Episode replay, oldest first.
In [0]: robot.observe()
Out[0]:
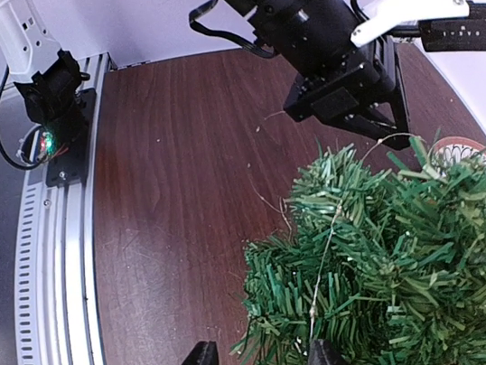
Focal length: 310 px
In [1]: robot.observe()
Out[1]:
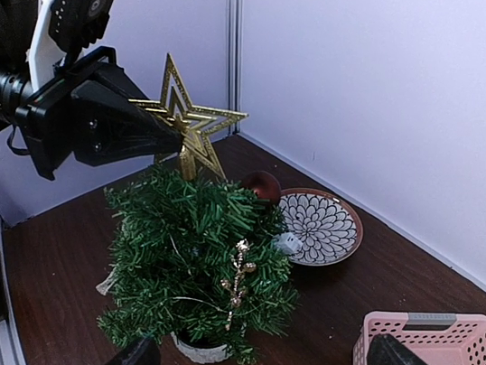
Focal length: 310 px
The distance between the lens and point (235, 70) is 855 millimetres.
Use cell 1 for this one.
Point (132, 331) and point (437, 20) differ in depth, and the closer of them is point (132, 331).
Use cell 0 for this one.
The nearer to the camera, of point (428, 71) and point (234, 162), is point (234, 162).
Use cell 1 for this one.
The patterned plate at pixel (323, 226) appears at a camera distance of 583 millimetres.
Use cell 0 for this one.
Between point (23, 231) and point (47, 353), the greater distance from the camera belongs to point (23, 231).
